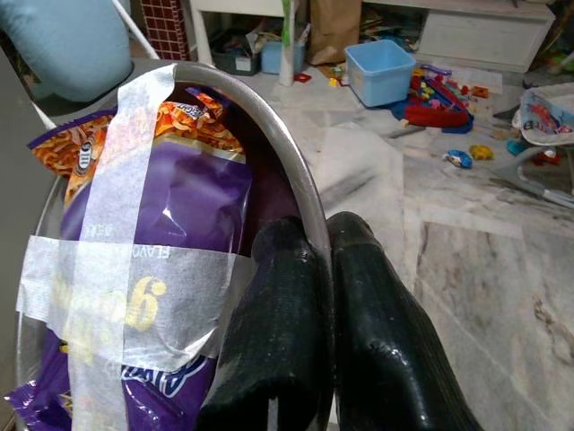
> Compute the depth of the purple snack bag at (180, 206) in camera coordinates.
10.8 cm
> How far into the scene is the bowl at (279, 135), counting from the camera?
10.0 cm
> The surface at (152, 134) is how far from the camera?
11.5 cm
